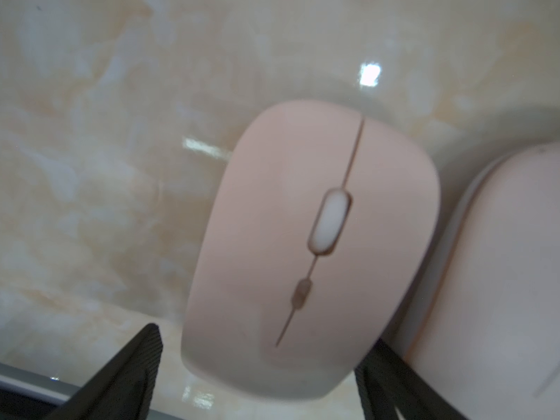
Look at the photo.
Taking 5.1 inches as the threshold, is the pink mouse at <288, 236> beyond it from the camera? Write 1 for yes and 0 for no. 0
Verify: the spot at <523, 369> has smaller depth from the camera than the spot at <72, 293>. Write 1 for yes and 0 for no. 1
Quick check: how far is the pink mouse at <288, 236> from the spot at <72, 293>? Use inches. Roughly 4.2 inches.
